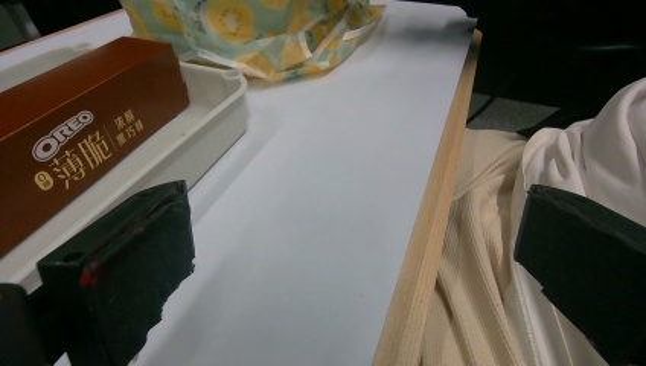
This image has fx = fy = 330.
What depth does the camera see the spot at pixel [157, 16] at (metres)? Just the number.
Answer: 0.296
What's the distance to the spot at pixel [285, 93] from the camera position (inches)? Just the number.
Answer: 12.3
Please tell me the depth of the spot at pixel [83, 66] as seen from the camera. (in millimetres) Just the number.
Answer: 226
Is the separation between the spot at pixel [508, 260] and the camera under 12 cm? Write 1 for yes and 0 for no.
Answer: 0
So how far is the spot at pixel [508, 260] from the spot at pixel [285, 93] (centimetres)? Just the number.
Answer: 22.9
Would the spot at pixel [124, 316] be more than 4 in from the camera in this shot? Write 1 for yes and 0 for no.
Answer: 0
